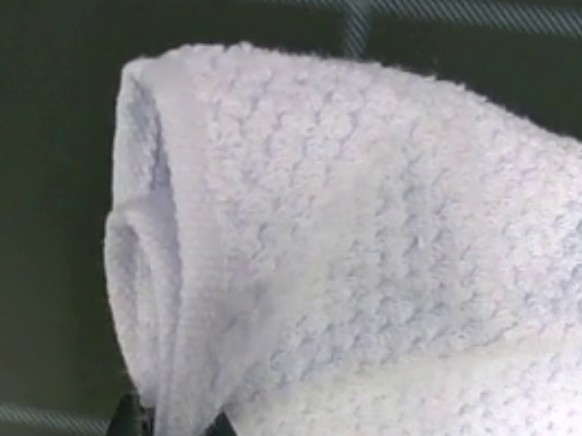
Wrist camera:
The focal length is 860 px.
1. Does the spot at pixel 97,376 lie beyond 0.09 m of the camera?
Yep
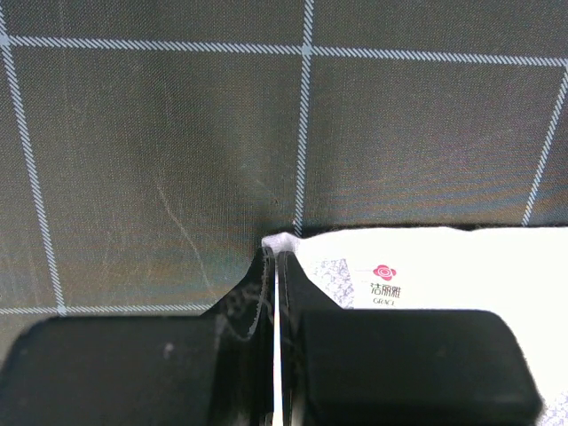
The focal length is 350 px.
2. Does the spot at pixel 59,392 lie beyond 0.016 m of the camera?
Yep
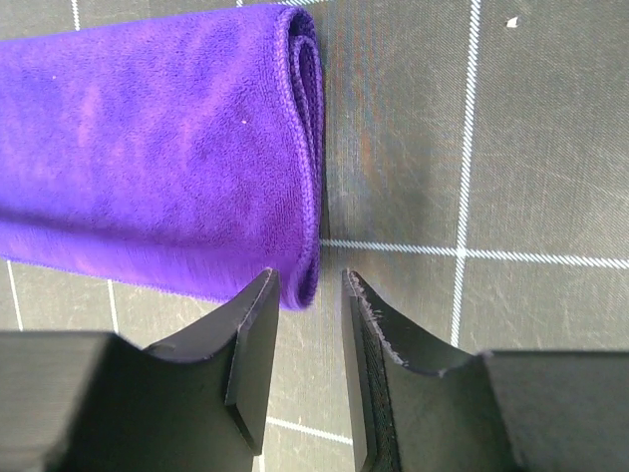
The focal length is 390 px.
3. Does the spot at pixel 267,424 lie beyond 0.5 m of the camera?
Nope
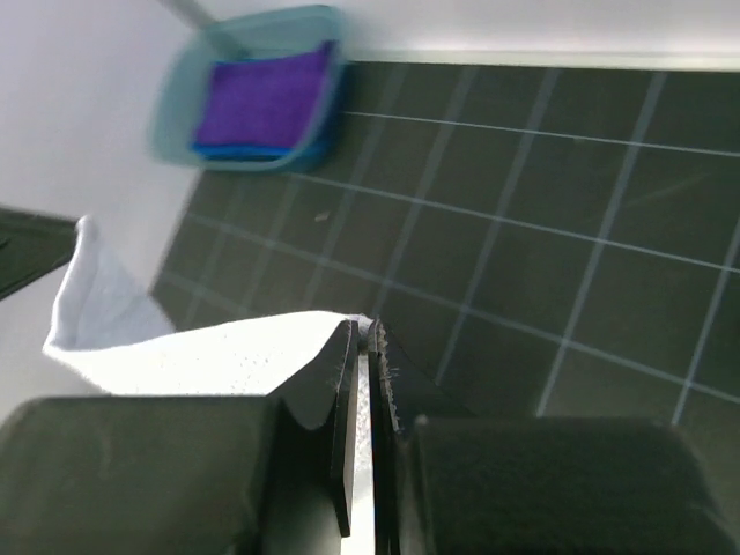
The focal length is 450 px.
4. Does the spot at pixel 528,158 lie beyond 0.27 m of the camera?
Yep
